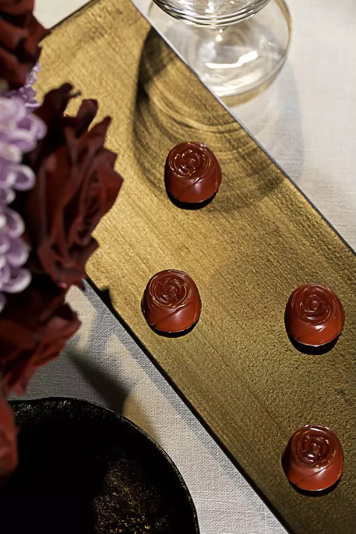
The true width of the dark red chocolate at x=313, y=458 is 2.9 cm.
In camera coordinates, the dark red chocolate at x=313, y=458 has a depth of 45.8 cm.
